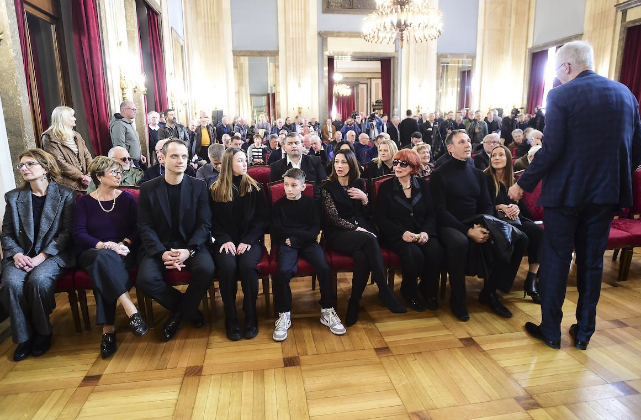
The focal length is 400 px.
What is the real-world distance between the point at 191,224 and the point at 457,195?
199 centimetres

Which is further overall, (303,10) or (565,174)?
(303,10)

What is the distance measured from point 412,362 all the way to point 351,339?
430 mm

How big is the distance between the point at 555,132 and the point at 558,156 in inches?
5.4

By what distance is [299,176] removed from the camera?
2881 millimetres

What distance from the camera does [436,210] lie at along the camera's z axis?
10.3ft

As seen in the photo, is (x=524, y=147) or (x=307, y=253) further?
(x=524, y=147)

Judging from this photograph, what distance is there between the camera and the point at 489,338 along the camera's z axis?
2.62 meters

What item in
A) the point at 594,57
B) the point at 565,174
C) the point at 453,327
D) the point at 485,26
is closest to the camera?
the point at 565,174

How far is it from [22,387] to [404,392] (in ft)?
6.84

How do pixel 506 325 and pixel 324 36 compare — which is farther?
pixel 324 36

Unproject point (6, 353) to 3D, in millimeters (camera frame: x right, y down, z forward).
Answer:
(-1987, 908, 2519)

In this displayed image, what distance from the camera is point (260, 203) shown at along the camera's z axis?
3.01 metres

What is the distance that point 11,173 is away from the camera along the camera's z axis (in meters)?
3.06

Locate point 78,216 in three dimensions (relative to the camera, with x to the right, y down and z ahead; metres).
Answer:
(-1.65, 0.04, 2.72)

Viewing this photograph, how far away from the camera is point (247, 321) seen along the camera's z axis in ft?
8.95

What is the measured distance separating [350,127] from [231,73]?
427cm

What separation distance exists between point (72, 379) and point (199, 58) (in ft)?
36.5

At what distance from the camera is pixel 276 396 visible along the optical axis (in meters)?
2.08

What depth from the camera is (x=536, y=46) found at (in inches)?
474

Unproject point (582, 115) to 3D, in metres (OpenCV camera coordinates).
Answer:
(1.39, -0.50, 2.14)

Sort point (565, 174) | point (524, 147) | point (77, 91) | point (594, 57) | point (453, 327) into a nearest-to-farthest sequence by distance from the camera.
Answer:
point (565, 174) → point (453, 327) → point (77, 91) → point (524, 147) → point (594, 57)

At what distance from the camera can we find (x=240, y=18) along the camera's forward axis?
11.9 m
